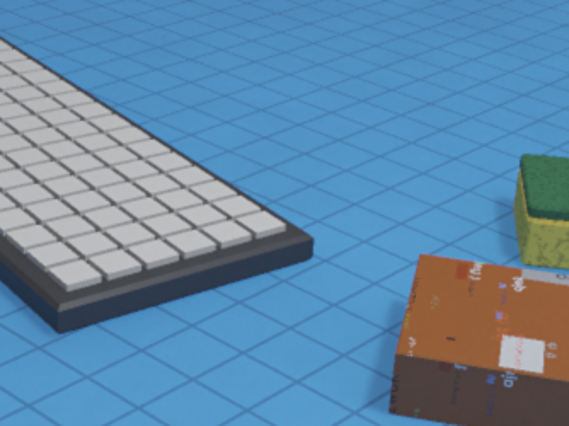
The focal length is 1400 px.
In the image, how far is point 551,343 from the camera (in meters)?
0.531

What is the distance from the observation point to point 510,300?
55.9 centimetres

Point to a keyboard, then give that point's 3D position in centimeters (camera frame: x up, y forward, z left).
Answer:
(14, 155), at (2.8, 67.9, 13.1)

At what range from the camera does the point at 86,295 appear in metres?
0.567

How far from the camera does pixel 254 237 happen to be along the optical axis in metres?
0.624

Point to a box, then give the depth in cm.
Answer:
[494,350], 52.4 cm

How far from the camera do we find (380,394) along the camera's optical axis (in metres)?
0.543

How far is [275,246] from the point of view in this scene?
2.034 ft

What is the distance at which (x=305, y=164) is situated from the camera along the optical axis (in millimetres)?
735

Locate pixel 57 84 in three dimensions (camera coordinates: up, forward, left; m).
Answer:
(0.071, 0.769, 0.125)

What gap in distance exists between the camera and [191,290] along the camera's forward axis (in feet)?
1.962
